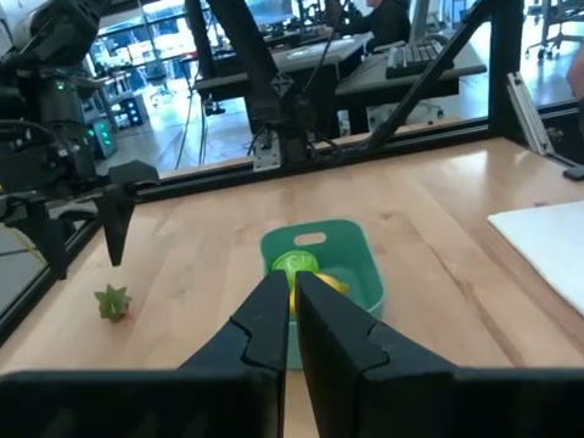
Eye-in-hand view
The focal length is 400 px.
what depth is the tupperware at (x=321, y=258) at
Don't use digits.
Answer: seventeen inches
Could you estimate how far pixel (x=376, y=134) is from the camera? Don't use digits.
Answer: twenty-nine inches
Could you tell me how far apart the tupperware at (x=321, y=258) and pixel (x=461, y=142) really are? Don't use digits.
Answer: seventeen inches
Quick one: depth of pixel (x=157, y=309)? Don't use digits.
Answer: seventeen inches
